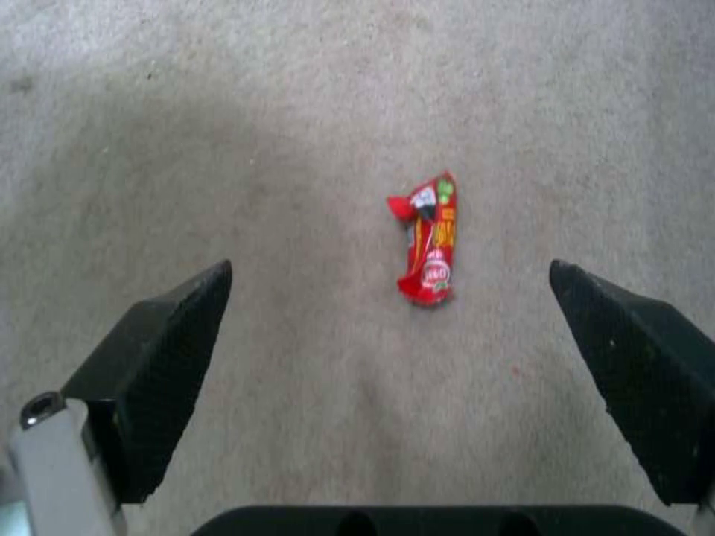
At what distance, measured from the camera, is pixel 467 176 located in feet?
0.841

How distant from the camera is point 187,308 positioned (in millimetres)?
94

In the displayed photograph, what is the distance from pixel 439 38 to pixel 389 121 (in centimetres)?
6.9

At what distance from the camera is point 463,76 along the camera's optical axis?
27.7 centimetres

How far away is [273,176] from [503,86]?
0.588 feet

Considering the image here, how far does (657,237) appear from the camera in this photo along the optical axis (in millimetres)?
235

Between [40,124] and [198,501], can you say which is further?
[40,124]

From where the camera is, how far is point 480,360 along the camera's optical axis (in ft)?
0.731

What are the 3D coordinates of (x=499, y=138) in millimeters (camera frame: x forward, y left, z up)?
(262, -103, 71)

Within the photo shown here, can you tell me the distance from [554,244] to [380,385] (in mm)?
134

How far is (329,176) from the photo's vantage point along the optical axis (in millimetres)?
264

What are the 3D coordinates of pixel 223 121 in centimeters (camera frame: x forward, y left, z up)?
(28.1, 10.3, 8.5)

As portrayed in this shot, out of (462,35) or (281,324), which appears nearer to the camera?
(281,324)

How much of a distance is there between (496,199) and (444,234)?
48mm

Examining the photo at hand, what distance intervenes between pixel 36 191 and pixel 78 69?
0.283 feet

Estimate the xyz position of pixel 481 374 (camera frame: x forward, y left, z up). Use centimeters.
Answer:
(22.1, -7.6, -4.8)

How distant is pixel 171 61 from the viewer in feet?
0.974

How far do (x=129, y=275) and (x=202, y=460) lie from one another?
0.369ft

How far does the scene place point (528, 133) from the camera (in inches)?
10.32

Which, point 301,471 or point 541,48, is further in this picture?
point 541,48

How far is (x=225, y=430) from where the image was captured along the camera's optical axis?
220 mm
